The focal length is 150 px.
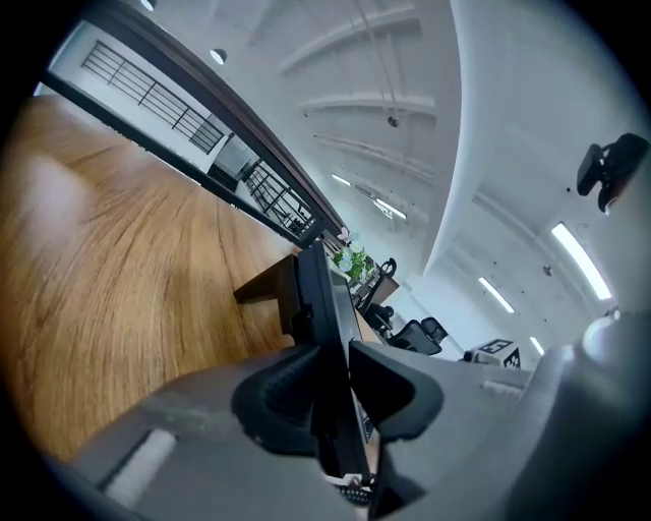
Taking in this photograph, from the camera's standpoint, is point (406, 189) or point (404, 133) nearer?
point (404, 133)

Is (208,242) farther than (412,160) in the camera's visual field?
No

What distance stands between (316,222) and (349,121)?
4.085 m

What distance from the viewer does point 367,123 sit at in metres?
2.719

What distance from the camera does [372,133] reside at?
9.520 ft

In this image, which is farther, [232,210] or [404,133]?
[404,133]

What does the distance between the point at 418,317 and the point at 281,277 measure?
479.9 centimetres

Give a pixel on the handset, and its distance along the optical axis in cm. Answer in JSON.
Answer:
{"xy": [323, 304], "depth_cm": 10.8}

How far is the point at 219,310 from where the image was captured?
0.135 m

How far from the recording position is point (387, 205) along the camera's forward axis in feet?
13.960

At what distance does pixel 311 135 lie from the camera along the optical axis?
14.620 ft

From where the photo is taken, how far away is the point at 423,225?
3.864 metres

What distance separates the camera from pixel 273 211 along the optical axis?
368.1 cm

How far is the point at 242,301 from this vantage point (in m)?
0.165

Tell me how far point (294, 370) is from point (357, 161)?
17.444ft

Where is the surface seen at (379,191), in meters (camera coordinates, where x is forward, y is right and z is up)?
(4.485, 1.590, 2.284)

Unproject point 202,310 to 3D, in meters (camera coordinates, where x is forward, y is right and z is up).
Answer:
(0.119, -0.121, -0.045)

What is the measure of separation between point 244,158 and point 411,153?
4917mm
